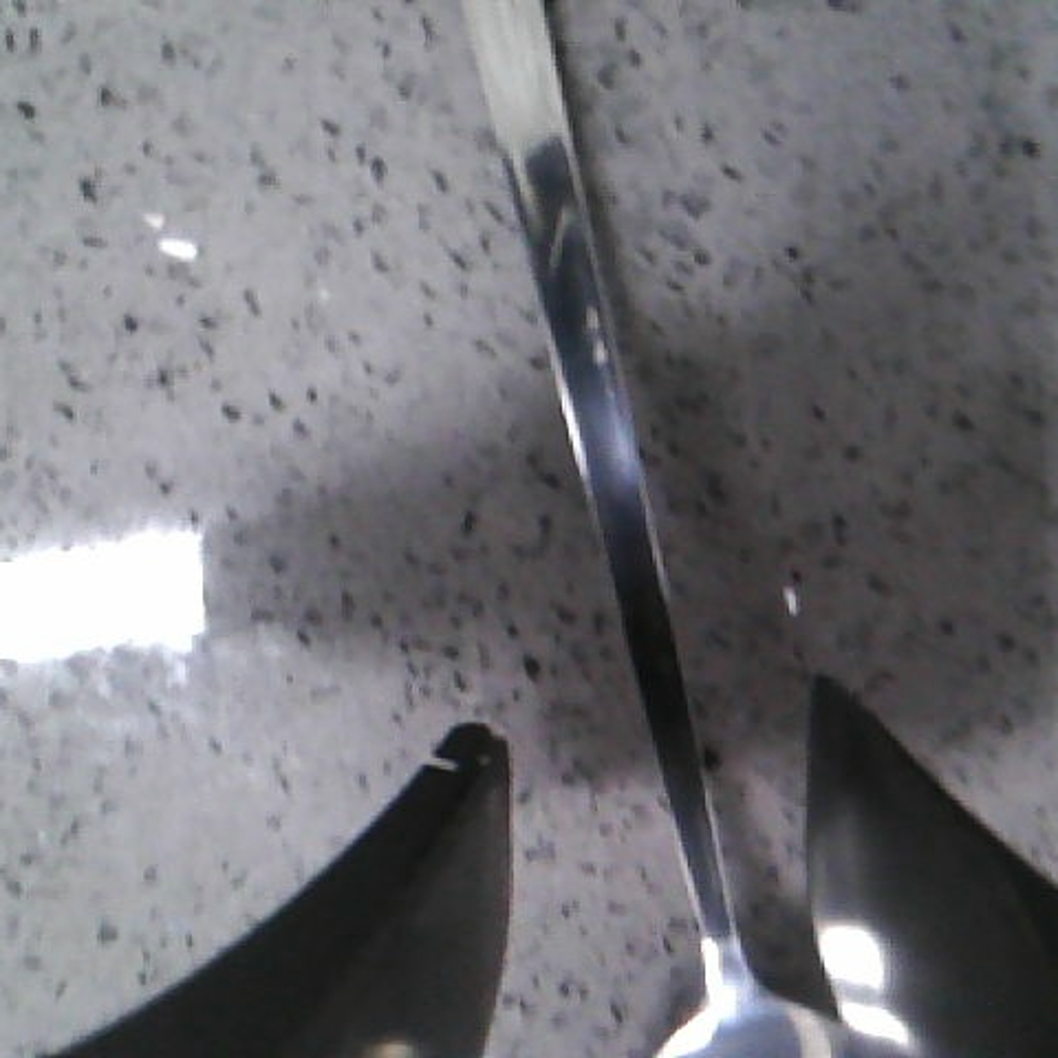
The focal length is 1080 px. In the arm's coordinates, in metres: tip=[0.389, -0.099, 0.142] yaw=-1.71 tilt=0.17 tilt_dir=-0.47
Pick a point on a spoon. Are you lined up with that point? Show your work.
Spoon: pixel (743, 1019)
Where the gripper would land: (659, 703)
Gap right in the image ~ 0.011 m
Gap up in the image ~ -0.048 m
Image right, in the arm's axes = (cos(yaw), sin(yaw)) = (cos(-1.71), sin(-1.71)) = (-0.139, -0.990)
Image up, in the arm's axes = (-sin(yaw), cos(yaw)) = (0.990, -0.139)
Move = gap right * image right + gap up * image up = 0.011 * (-0.139, -0.990) + (-0.048) * (0.990, -0.139) = (-0.049, -0.004) m
New position = tip + move = (0.389, -0.099) + (-0.049, -0.004) = (0.340, -0.103) m
Distance to move = sqrt((-0.049)**2 + (-0.004)**2) = 0.049 m
Lined up (within 0.02 m)? 0.049 >= 0.02, so no
